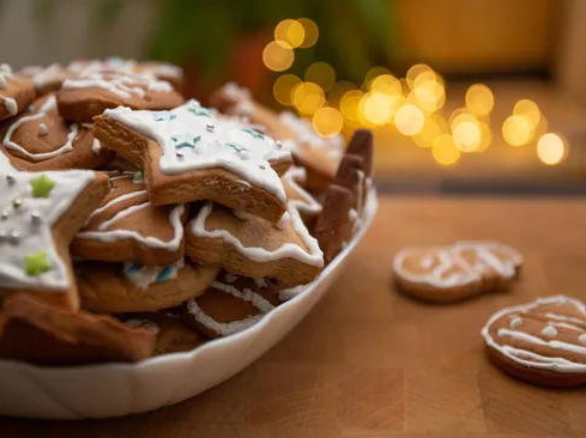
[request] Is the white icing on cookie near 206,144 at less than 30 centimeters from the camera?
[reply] No.
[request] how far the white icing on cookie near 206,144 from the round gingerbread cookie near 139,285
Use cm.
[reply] 6.5
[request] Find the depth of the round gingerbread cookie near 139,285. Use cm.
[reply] 41.5
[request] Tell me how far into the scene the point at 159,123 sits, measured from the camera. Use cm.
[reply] 45.3
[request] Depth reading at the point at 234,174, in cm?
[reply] 43.1
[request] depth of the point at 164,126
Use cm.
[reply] 45.2
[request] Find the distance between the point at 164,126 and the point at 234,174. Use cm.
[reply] 4.1
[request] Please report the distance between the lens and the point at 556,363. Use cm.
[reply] 46.1
